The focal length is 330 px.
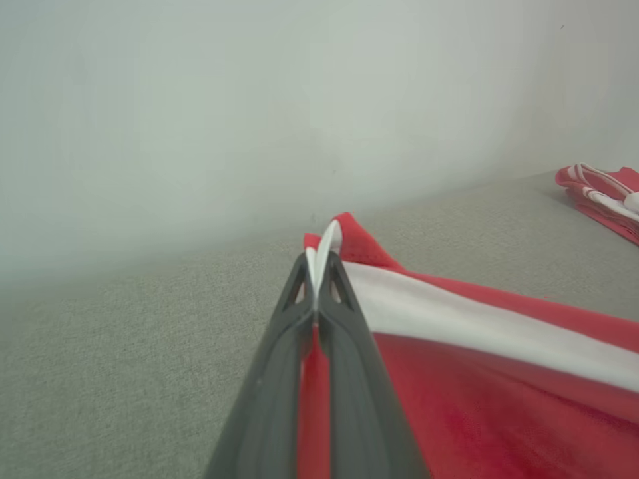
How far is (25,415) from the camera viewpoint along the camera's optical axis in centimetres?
17.3

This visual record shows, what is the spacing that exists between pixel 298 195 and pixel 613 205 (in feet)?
1.319

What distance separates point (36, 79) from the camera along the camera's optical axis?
278 mm

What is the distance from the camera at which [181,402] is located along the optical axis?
188 mm

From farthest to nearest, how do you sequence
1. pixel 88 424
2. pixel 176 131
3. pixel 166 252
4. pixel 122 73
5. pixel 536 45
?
pixel 536 45
pixel 166 252
pixel 176 131
pixel 122 73
pixel 88 424

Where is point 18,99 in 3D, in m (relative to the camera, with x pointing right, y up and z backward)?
(-0.274, 0.128, -0.279)

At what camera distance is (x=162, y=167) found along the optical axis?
37.2 centimetres

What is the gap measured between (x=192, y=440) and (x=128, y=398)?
0.051 m

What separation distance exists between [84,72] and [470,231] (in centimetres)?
42.6

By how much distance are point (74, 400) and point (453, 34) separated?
557 mm

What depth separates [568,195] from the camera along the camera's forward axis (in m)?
0.445

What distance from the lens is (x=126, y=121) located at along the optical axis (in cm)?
33.0

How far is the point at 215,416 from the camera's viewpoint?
0.601 ft

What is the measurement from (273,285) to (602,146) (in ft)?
3.015

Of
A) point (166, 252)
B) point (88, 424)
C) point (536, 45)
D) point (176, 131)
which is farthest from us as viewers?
point (536, 45)

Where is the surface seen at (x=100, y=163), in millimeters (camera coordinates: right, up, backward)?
(-236, 82, -341)

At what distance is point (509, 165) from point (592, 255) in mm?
354

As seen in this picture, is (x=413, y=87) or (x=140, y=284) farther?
(x=413, y=87)

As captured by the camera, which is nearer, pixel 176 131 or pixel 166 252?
pixel 176 131

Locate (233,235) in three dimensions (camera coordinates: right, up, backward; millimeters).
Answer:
(-123, 6, -466)

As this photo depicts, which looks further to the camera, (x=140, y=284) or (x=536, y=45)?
(x=536, y=45)

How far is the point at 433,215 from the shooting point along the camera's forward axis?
15.83 inches

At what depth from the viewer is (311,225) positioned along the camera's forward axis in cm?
52.0
